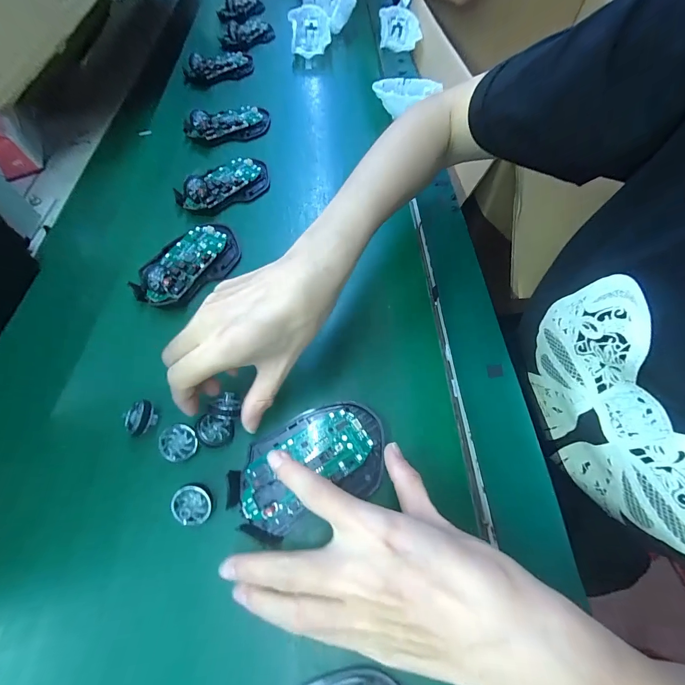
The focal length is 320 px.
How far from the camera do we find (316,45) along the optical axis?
556 mm

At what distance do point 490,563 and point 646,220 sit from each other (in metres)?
0.201

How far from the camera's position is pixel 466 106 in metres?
0.255

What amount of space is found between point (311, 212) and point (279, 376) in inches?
9.08

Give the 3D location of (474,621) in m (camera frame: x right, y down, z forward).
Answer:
(0.056, 0.119, 0.137)

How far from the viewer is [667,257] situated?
170mm

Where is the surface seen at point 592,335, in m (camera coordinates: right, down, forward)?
(0.157, -0.005, 0.201)

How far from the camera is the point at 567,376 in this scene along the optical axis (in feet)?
0.739

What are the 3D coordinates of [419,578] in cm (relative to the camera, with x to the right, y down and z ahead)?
(3.6, 10.9, 14.8)

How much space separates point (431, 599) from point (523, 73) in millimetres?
318

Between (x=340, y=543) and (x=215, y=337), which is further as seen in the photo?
(x=215, y=337)

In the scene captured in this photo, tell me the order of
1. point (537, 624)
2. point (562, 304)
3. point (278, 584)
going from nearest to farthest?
1. point (537, 624)
2. point (278, 584)
3. point (562, 304)

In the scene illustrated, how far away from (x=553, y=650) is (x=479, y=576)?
0.033m

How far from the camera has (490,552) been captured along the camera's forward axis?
0.512 feet

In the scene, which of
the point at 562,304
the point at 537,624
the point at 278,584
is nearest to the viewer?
the point at 537,624

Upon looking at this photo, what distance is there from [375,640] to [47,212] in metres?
0.487

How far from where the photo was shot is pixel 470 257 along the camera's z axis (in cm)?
34.2

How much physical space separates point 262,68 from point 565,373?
0.641 metres

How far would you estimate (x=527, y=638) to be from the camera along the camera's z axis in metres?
0.131

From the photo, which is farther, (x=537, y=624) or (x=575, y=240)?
(x=575, y=240)

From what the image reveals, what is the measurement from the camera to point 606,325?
19.4 cm

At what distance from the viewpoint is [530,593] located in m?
0.141

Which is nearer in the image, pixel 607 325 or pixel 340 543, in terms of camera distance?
pixel 340 543
